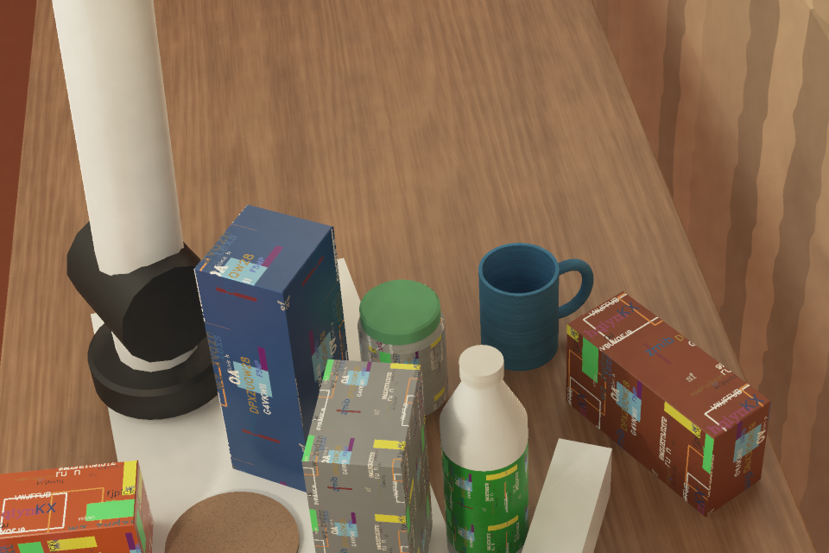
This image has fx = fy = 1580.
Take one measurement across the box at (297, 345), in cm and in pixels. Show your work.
True size ~ 10.6 cm
Edge pixels: (211, 356), (345, 340)
Apparent size = sqrt((345 - 211)**2 + (356 - 340)**2) = 135 px
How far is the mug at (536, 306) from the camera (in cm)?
132.1
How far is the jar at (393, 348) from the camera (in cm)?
123.1
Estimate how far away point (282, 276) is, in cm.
110.0
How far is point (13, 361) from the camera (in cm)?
135.9
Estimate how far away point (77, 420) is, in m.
1.302
